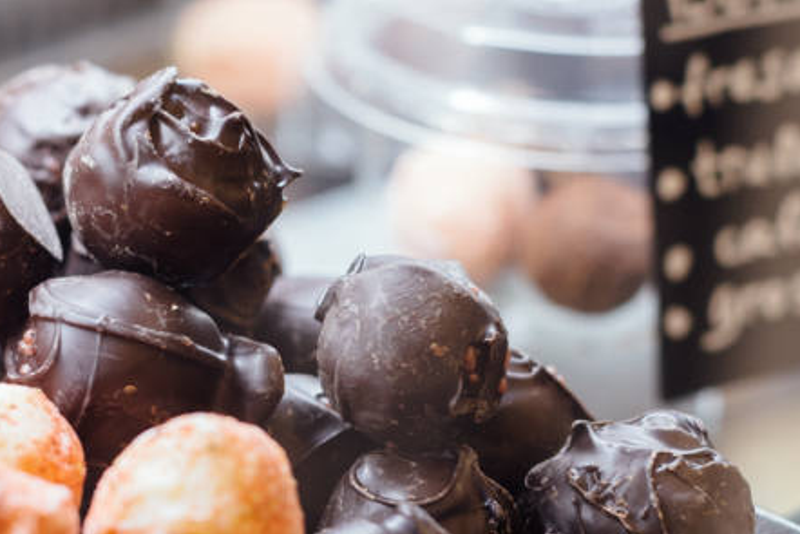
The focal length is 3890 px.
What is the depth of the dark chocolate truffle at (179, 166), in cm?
49.8
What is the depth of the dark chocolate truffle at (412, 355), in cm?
49.6
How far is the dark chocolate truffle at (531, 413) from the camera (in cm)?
51.9
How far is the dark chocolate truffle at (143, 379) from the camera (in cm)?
49.8
